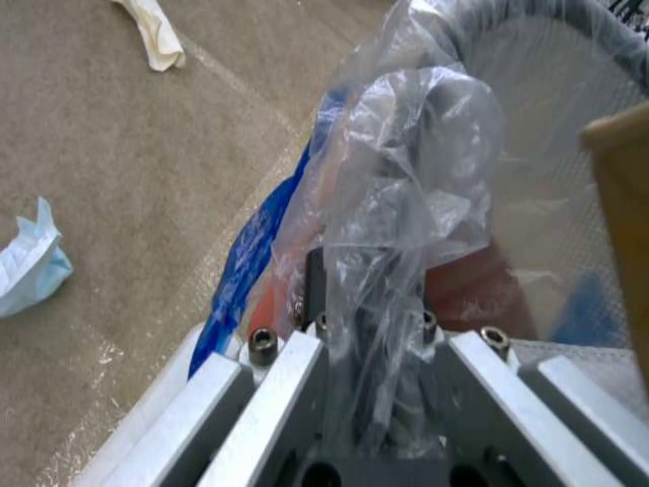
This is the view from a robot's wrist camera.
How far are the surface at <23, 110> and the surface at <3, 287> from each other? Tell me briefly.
~26.7 cm
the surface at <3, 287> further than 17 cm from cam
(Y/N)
Y
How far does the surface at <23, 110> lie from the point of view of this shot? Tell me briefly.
Around 50.3 cm.
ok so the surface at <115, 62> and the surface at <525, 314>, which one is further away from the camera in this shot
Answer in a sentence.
The surface at <115, 62> sits farther back.
